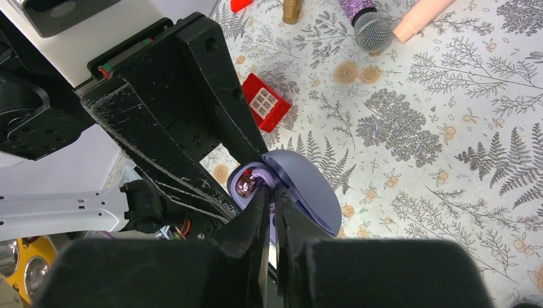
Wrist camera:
| farther of the microphone at 368,25 and the point at 161,151 | The microphone at 368,25 |
| sensor-to-point at 149,99 distance | 151 mm |
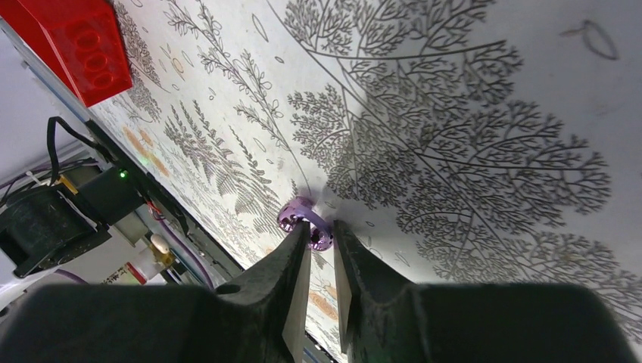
| farther of the point at 179,243 and the tiny shiny purple earbud at 306,215 | The point at 179,243 |
| sensor-to-point at 101,242 distance | 402 mm |
